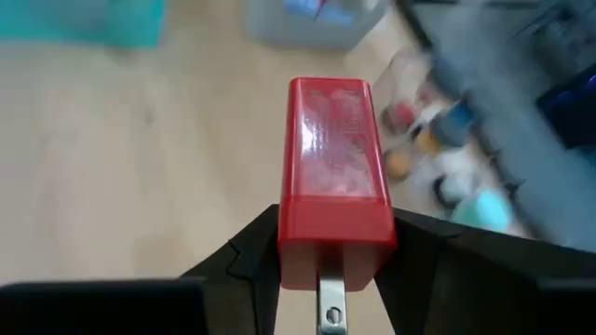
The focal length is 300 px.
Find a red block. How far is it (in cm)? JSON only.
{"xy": [332, 177], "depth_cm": 7.8}
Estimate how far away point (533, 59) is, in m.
2.681
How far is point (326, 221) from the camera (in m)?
0.072
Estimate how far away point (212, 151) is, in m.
0.329
